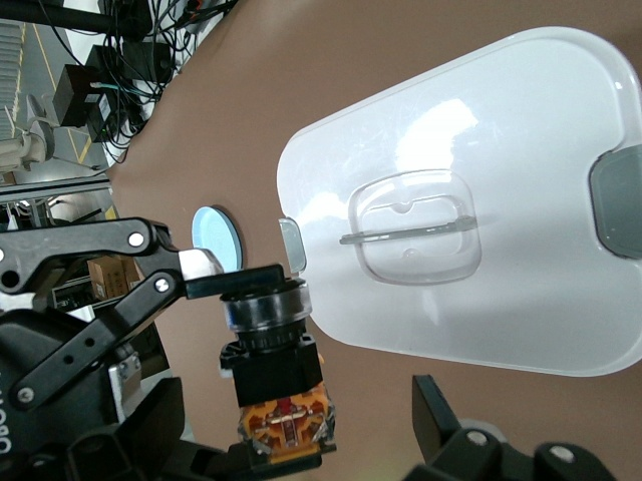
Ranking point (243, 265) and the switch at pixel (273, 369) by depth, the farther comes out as point (243, 265).
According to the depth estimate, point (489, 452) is 9.8 cm from the camera.
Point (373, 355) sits 59.6 cm from the camera.
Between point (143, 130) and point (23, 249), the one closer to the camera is point (23, 249).
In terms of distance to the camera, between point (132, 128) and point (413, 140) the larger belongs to point (132, 128).
